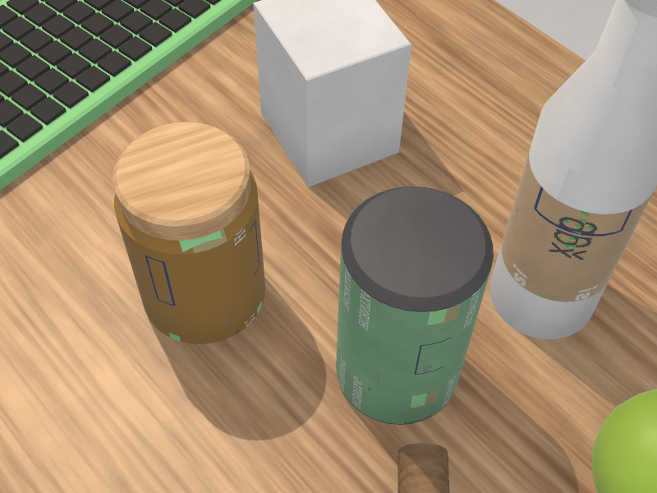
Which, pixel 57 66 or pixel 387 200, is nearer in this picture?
pixel 387 200

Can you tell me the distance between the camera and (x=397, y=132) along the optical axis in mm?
551

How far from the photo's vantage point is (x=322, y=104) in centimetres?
49.7

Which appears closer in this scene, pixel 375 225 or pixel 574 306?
pixel 375 225

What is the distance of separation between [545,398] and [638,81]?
190 mm

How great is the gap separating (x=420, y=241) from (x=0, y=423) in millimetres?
244

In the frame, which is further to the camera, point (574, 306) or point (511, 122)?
point (511, 122)

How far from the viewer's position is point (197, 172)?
412mm

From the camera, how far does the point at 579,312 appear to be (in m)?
0.472

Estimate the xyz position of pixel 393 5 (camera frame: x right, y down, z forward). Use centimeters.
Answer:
(4.8, -17.9, 65.3)

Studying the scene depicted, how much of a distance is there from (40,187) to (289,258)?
0.540 ft

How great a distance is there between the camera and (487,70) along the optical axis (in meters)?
0.614

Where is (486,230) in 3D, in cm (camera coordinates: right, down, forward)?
(6.9, -0.7, 38.6)

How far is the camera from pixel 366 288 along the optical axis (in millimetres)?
368

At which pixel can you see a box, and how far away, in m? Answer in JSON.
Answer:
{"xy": [331, 82], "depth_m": 0.487}

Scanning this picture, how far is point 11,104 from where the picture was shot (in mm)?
566

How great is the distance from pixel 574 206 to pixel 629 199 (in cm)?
2.4

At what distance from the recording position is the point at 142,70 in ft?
1.941
